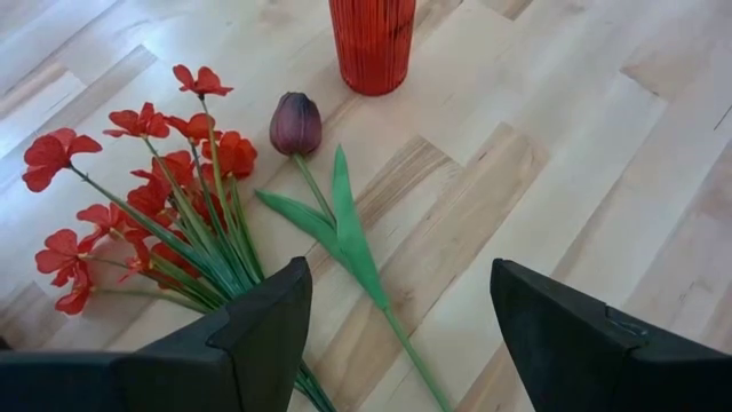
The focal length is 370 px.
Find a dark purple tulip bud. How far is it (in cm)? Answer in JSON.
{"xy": [296, 121], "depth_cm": 24.0}
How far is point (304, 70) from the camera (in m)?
0.29
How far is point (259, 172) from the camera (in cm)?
26.3
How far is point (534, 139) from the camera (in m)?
0.27
